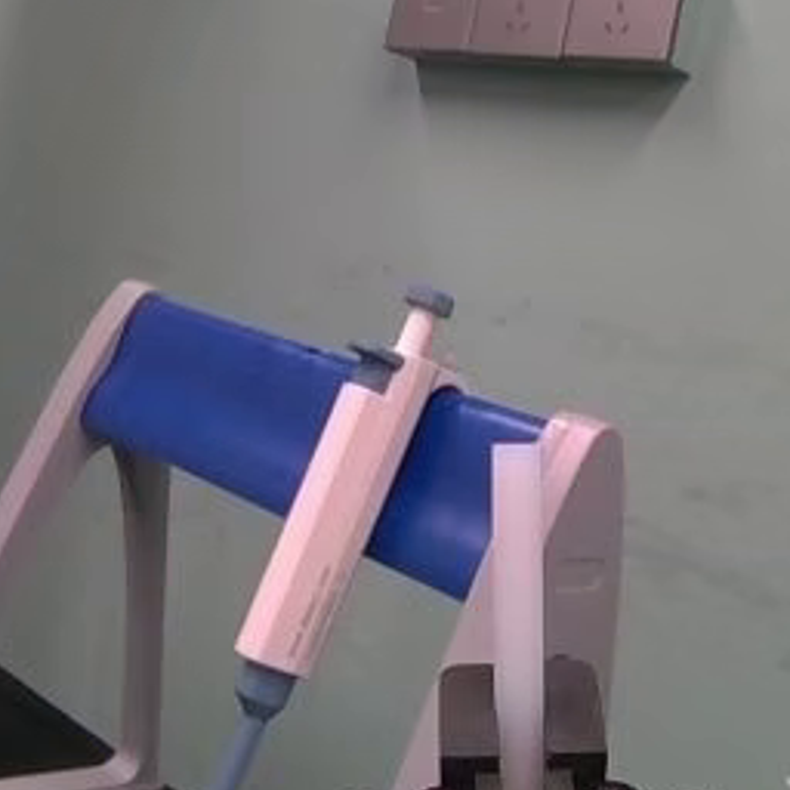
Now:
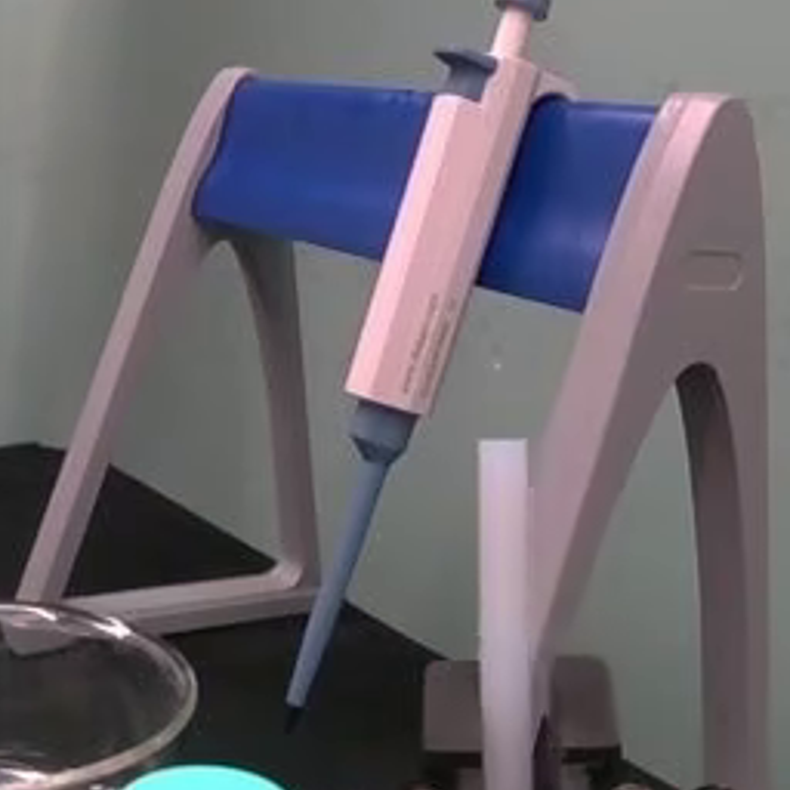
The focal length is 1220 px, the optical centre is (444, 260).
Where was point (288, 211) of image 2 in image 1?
[180, 441]
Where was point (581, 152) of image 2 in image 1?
[469, 445]
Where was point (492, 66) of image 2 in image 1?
[398, 363]
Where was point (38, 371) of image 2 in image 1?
out of view
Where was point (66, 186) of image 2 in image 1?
out of view
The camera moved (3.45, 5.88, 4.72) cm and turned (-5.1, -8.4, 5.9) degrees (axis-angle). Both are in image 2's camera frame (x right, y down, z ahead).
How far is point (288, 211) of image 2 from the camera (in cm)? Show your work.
Same point in image 1: (180, 441)
Lens distortion: small
With the camera's turn undone = (180, 441) rotated by (5.1, 8.4, -5.9) degrees = (378, 345)
Shift in y = 345 - 211 = 134 px
Pixels from centre = 345 - 260 = 85 px
Depth = (focal length * move down - pixels from centre * move ahead) / shift = (1220 * 5.88 - 85 * 4.72) / 134 = (7173.6 - 401.2) / 134 = 6772.4 / 134 = 50.5 cm
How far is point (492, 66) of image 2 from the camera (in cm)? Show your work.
Same point in image 1: (398, 363)
Lens distortion: small
With the camera's turn undone = (398, 363) rotated by (5.1, 8.4, -5.9) degrees = (582, 249)
Shift in y = 249 - 66 = 183 px
Pixels from centre = 249 - 260 = -11 px
Depth = (focal length * move down - pixels from centre * move ahead) / shift = (1220 * 5.88 - (-11) * 4.72) / 183 = (7173.6 - (-51.92)) / 183 = 7225.52 / 183 = 39.5 cm
